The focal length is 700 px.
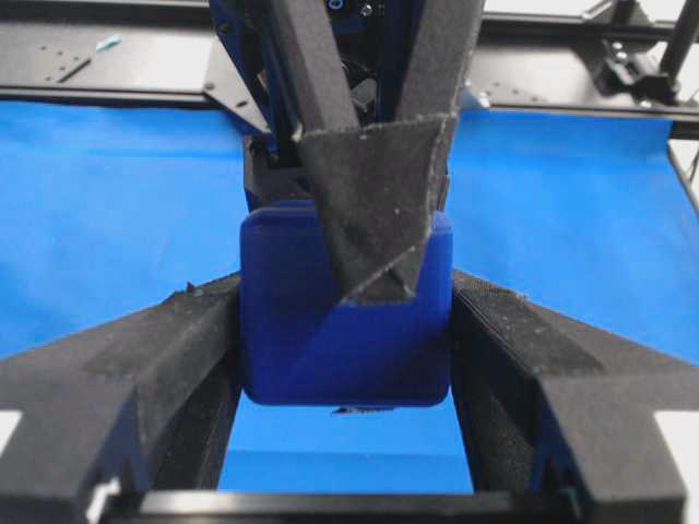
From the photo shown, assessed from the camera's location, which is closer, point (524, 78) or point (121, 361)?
point (121, 361)

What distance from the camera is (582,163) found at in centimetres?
59.3

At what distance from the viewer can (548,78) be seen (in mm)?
684

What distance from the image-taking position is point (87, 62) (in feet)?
2.184

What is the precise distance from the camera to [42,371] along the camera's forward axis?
96mm

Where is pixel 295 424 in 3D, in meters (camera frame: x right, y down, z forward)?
(-0.025, 0.099, 0.412)

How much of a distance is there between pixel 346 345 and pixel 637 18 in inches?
28.52

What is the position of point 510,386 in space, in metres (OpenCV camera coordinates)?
(0.027, 0.020, 0.109)

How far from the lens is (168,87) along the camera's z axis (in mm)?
644

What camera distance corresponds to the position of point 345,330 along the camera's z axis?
0.492ft

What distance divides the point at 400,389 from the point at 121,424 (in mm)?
72

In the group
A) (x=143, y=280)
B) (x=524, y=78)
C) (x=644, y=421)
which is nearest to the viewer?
(x=644, y=421)

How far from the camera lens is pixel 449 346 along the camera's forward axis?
147 mm

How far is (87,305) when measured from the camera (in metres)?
0.466

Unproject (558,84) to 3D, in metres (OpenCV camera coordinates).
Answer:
(0.216, -0.169, 0.677)

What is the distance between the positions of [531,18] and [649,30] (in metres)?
0.127

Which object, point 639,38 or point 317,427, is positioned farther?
point 639,38

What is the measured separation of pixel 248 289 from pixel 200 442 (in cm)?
3.4

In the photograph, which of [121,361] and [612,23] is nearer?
[121,361]

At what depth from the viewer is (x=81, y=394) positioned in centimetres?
9.2

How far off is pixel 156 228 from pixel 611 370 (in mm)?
458

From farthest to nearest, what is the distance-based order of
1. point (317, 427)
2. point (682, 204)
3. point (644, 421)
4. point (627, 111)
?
point (627, 111), point (682, 204), point (317, 427), point (644, 421)

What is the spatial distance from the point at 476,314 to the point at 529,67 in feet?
2.059
